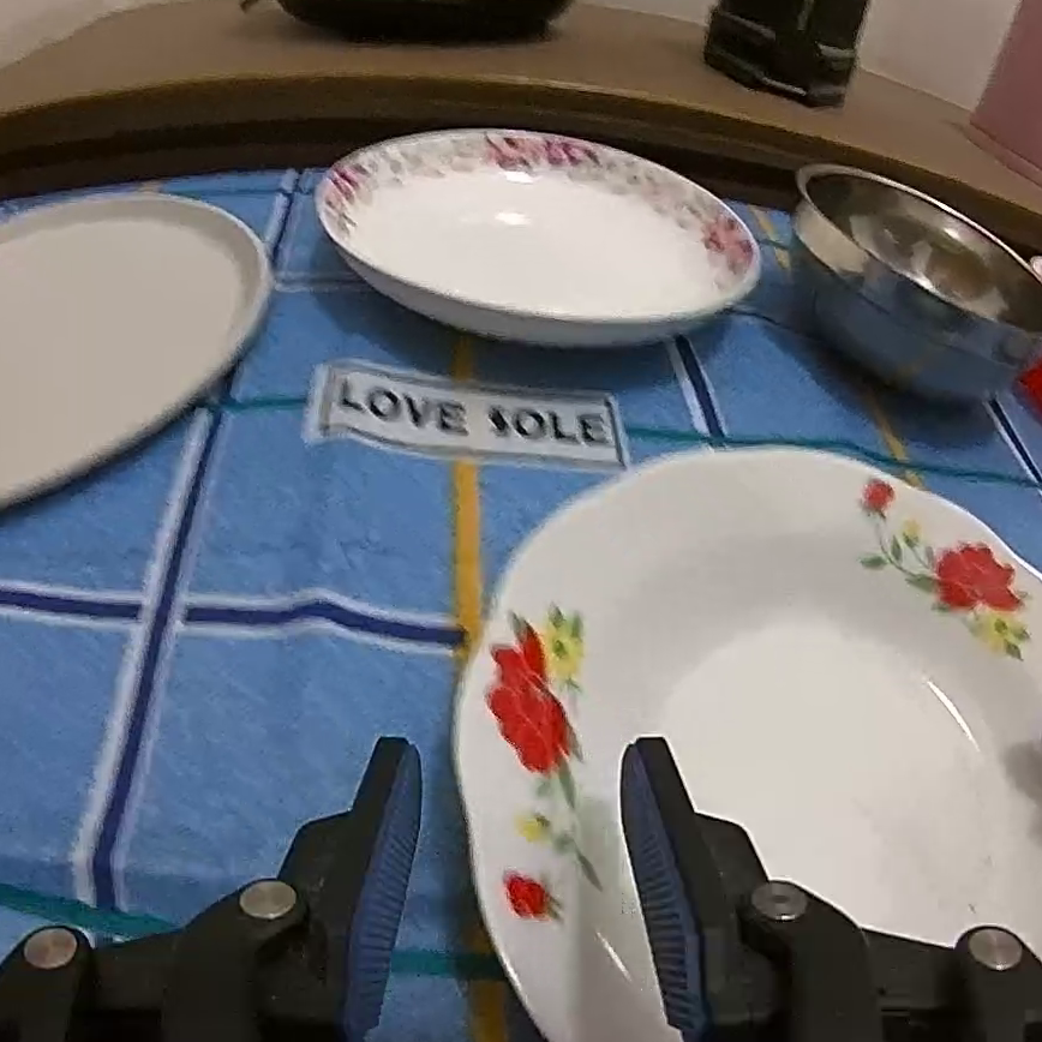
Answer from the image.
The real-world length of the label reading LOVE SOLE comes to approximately 9.7 cm.
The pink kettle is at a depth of 42.8 cm.
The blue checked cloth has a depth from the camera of 14.6 cm.
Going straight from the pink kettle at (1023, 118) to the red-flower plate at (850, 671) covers 59.5 cm.
